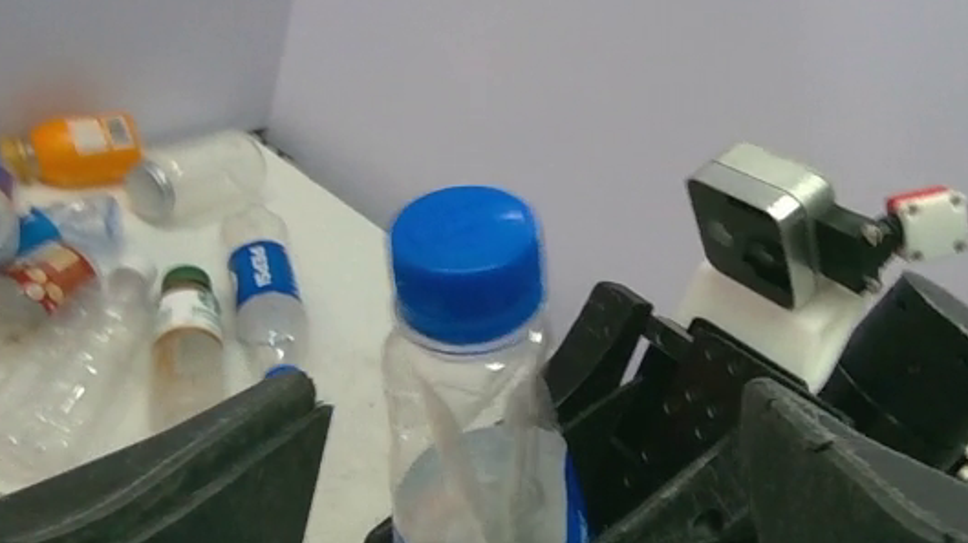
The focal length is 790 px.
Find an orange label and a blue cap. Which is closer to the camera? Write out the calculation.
Orange label: pixel (53, 271), depth: about 60.1 cm
Blue cap: pixel (463, 231), depth: about 14.7 cm
Comparison: 14.7 < 60.1
Answer: blue cap
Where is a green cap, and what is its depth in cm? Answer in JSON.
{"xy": [183, 273], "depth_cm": 66.3}
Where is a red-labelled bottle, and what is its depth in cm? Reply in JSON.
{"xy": [6, 308], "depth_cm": 56.7}
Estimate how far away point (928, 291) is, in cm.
28.2
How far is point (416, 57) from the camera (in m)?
0.88
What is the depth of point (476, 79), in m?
0.85
